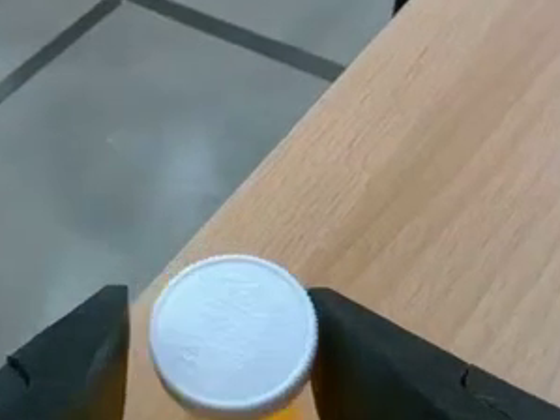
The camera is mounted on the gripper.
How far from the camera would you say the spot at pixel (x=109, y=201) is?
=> It's 143.3 cm away.
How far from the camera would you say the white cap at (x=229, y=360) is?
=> It's 8.9 cm away.
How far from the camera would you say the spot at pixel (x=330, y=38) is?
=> It's 177.1 cm away.
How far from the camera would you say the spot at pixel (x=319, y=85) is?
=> It's 164.2 cm away.
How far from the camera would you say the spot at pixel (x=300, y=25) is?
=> It's 181.0 cm away.
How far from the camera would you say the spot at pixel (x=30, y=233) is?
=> It's 138.3 cm away.
